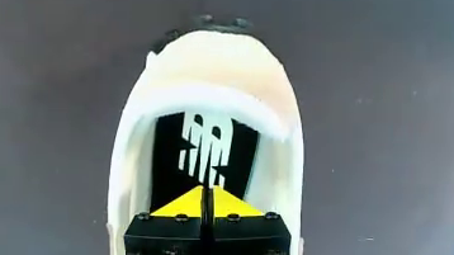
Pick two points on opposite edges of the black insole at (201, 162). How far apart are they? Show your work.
True span ≈ 5.5 cm
Opposite edges: (152, 160), (251, 165)
Span in pixels = √((251 - 152)² + (165 - 160)²) = 99 px
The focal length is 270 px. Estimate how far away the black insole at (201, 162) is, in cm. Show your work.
Distance = focal length · true span / span in pixels = 270 · 5.5 / 99 = 15.0 cm
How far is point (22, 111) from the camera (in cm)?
19.1
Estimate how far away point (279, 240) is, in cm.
7.3
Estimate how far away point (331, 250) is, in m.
0.201
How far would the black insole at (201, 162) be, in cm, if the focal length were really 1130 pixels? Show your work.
Distance = focal length · true span / span in pixels = 1130 · 5.5 / 99 = 62.8 cm
